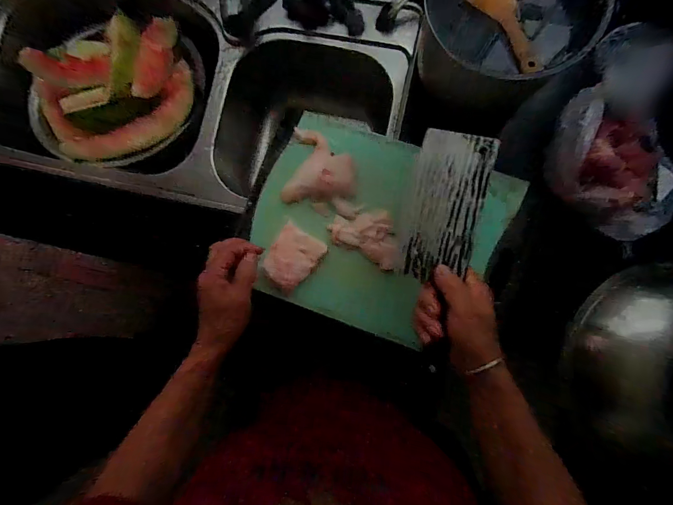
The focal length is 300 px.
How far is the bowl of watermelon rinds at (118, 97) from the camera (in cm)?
61.9
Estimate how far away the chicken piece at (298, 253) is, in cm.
46.3
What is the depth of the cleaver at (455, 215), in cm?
36.1
